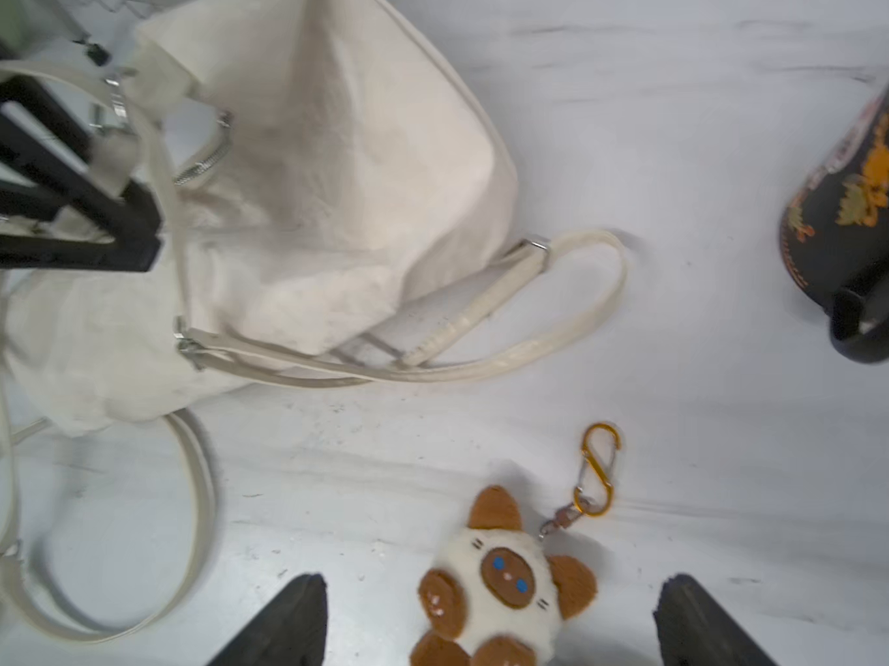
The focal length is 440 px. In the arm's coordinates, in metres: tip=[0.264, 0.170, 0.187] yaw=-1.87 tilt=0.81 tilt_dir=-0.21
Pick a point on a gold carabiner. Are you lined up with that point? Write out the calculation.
Gold carabiner: pixel (582, 504)
Where the gripper would land if it went straight down: (520, 549)
Error right in the image ≈ 0.035 m
Error up in the image ≈ 0.022 m
Image right, in the arm's axes = (cos(yaw), sin(yaw)) = (cos(-1.87), sin(-1.87)) = (-0.295, -0.956)
Image up, in the arm's axes = (-sin(yaw), cos(yaw)) = (0.956, -0.295)
Move = error right · image right + error up · image up = 0.035 · (-0.295, -0.956) + 0.022 · (0.956, -0.295) = (0.011, -0.040) m
Target = tip + move = (0.264, 0.170) + (0.011, -0.040) = (0.275, 0.130) m
Distance to move = √(0.011² + (-0.040)²) = 0.041 m
Lined up (within 0.02 m)? 0.041 ≥ 0.02, so no
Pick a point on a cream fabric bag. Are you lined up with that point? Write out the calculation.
Cream fabric bag: pixel (343, 205)
Where the gripper would land if it went straight down: (520, 549)
Error right in the image ≈ -0.102 m
Error up in the image ≈ 0.179 m
Image right, in the arm's axes = (cos(yaw), sin(yaw)) = (cos(-1.87), sin(-1.87)) = (-0.295, -0.956)
Image up, in the arm's axes = (-sin(yaw), cos(yaw)) = (0.956, -0.295)
Move = error right · image right + error up · image up = -0.102 · (-0.295, -0.956) + 0.179 · (0.956, -0.295) = (0.201, 0.045) m
Target = tip + move = (0.264, 0.170) + (0.201, 0.045) = (0.465, 0.215) m
Distance to move = √(0.201² + 0.045²) = 0.206 m
Lined up (within 0.02 m)? 0.206 ≥ 0.02, so no
